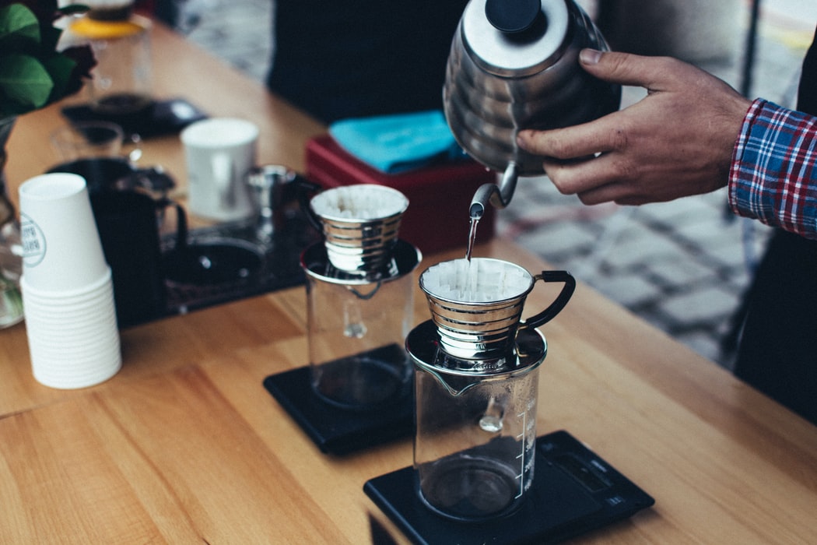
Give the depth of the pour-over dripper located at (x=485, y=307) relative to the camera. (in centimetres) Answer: 94.4
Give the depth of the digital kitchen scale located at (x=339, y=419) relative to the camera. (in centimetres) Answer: 113.0
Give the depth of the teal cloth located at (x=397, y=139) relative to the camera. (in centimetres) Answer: 147.0
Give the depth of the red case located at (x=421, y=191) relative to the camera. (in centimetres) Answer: 142.3
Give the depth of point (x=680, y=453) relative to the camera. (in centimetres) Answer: 113.3
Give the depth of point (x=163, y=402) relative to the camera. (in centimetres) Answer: 118.6
